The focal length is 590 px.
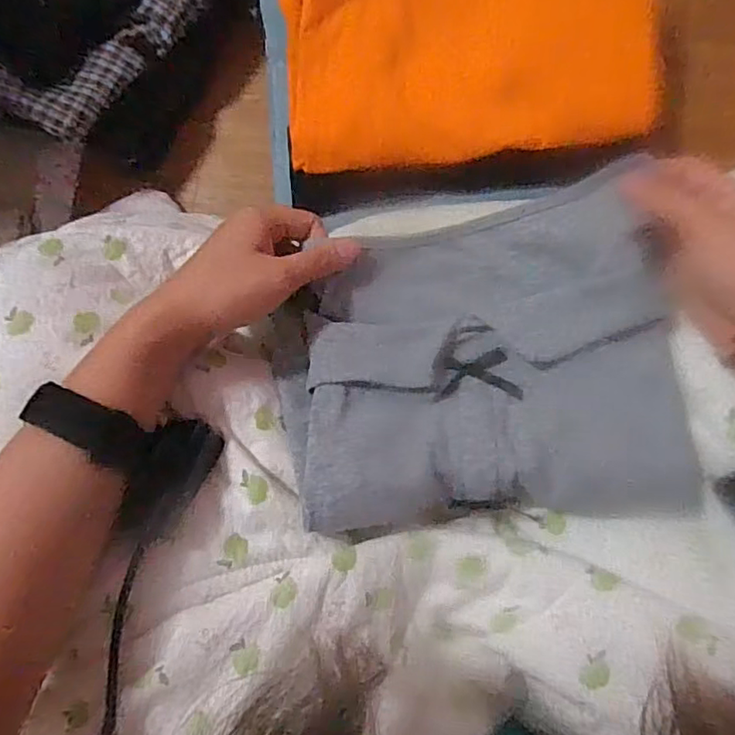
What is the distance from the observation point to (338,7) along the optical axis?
45.8cm

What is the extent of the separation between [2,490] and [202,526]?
10.5 centimetres

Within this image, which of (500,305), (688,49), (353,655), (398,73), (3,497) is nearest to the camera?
(3,497)

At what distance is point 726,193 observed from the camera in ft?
1.109

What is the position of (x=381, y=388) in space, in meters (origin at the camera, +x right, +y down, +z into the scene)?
(0.009, 0.013, 0.377)

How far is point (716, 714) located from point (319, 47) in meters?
0.510

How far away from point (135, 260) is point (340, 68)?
226 millimetres

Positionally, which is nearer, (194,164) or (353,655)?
(353,655)

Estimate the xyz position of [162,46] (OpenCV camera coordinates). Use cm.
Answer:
(-18.5, -28.9, 53.2)

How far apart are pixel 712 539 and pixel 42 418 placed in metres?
0.367

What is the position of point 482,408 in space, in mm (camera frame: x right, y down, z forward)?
(71, 25, 367)

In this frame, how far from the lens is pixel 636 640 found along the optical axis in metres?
0.323

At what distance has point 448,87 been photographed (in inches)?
18.30

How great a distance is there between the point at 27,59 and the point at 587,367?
645 millimetres

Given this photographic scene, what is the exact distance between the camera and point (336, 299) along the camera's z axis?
1.290 ft

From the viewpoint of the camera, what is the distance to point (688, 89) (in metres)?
0.525

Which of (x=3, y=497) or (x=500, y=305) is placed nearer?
(x=3, y=497)

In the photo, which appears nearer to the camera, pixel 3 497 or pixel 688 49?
pixel 3 497

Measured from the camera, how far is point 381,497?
34.5cm

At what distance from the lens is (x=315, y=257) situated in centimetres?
36.4

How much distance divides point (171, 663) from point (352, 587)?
10.7 cm

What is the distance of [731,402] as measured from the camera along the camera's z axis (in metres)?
0.343

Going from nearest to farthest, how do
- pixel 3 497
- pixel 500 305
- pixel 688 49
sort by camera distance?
pixel 3 497, pixel 500 305, pixel 688 49
